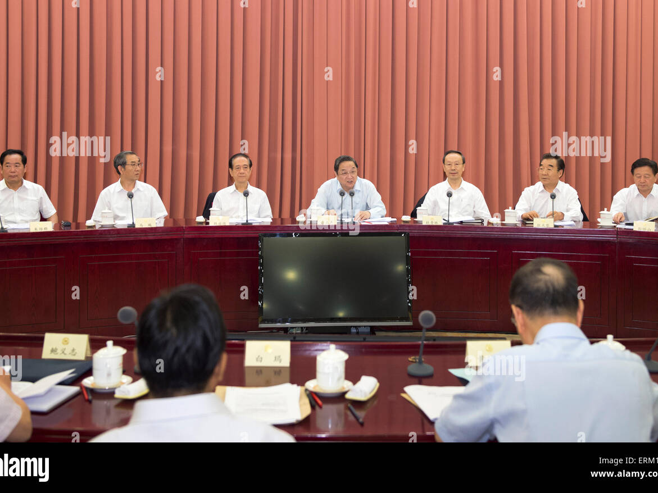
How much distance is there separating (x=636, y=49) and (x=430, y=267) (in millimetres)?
3828

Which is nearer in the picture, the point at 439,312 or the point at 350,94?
the point at 439,312

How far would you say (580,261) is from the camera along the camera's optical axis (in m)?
3.51

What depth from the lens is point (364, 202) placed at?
451 centimetres

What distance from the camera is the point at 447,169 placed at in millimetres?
4484

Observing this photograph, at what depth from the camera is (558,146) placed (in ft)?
19.6

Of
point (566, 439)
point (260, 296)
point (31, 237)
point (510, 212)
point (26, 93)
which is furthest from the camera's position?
point (26, 93)

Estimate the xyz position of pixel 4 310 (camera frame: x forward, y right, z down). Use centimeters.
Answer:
(320, -174, 34)

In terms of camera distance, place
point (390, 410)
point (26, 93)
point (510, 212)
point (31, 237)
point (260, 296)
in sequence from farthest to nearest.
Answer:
1. point (26, 93)
2. point (510, 212)
3. point (31, 237)
4. point (260, 296)
5. point (390, 410)

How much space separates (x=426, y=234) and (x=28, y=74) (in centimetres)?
397

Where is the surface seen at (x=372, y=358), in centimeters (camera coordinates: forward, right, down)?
(166, 12, 31)

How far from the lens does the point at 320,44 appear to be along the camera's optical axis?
5.71 meters

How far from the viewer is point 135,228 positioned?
344cm

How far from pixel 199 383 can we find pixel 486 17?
5.75 metres

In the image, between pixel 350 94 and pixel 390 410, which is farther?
pixel 350 94

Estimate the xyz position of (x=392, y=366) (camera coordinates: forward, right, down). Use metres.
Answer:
(1.59, 0.17, 0.32)

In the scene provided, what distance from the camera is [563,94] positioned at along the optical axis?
19.2ft

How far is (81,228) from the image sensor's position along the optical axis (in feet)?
11.6

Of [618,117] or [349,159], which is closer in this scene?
[349,159]

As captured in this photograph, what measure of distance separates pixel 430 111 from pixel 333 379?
16.0 feet

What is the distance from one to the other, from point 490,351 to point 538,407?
0.53 meters

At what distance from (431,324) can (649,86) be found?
5602 millimetres

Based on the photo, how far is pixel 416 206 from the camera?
453 centimetres
